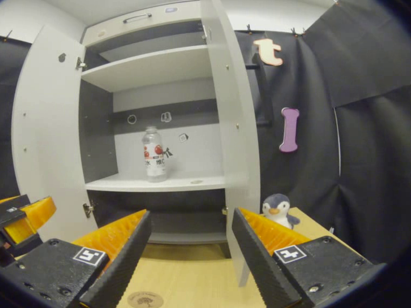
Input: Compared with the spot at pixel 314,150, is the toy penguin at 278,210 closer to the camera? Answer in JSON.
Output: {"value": true}
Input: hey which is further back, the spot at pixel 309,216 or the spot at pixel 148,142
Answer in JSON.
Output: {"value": "spot at pixel 309,216"}
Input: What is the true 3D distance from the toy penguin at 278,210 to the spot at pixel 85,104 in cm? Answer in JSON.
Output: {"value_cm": 84.9}
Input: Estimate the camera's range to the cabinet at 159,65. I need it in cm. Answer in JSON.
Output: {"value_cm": 50.1}
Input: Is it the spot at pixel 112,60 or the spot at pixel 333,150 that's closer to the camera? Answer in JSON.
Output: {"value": "spot at pixel 112,60"}
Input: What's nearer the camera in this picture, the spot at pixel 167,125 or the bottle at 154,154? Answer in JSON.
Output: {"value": "bottle at 154,154"}
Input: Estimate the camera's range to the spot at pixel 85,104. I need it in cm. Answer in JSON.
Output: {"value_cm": 50.6}
